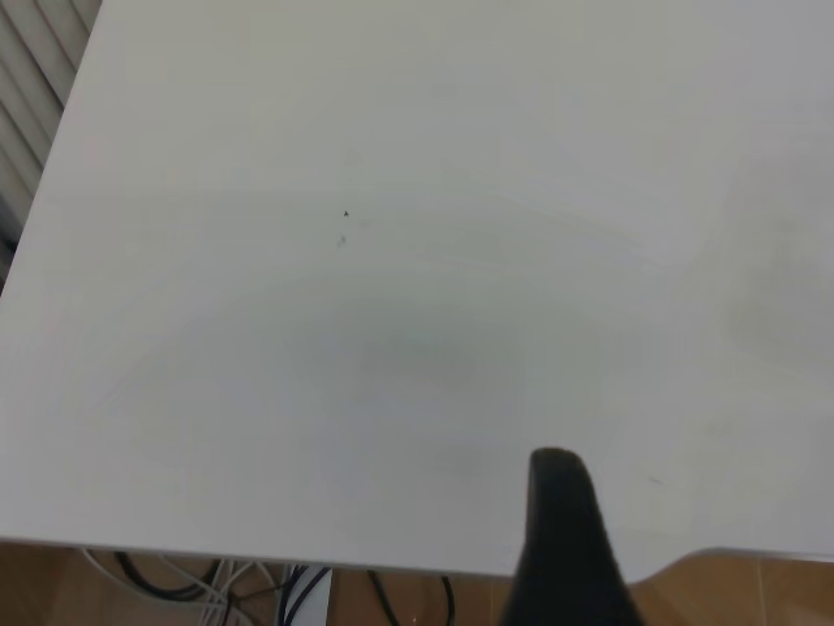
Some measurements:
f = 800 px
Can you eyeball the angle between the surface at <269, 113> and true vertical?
Roughly 90 deg

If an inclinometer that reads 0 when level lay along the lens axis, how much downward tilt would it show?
Roughly 63 deg

